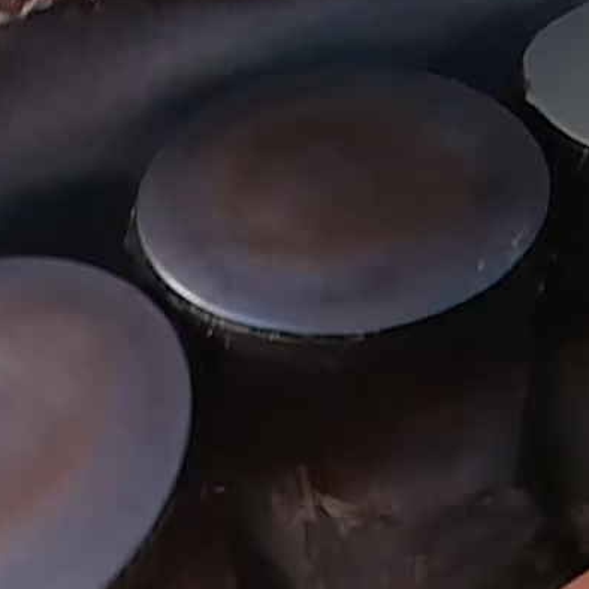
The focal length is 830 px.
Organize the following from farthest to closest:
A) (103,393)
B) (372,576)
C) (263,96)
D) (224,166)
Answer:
(372,576) > (263,96) > (224,166) > (103,393)

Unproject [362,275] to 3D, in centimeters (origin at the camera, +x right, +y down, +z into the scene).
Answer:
(5.6, -1.7, 70.2)

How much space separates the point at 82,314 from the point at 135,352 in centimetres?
6.5

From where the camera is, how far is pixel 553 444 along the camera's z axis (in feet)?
3.328

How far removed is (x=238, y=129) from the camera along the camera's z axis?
843 mm

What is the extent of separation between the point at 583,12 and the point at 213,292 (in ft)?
1.949

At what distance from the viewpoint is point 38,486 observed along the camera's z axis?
58.8 cm

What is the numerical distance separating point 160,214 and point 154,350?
0.145m

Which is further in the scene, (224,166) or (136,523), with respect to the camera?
(224,166)

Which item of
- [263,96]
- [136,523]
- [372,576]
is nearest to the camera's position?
[136,523]

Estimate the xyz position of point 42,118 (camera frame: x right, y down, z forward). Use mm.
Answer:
(-283, -197, 908)

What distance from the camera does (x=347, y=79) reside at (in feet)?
2.845

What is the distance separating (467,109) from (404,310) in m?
0.266

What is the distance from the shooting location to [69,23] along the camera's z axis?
86.1 centimetres

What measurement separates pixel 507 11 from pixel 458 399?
52.9cm

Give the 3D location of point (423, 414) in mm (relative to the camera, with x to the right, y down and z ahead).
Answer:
(125, 114, 834)

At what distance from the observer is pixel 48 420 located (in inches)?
24.75

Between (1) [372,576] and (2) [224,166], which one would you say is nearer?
(2) [224,166]

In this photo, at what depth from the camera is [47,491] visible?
1.920ft

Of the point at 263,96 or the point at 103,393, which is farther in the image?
the point at 263,96

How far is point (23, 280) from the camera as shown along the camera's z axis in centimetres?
73.8

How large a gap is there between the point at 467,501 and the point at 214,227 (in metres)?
0.396

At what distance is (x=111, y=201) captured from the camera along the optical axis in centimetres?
98.6
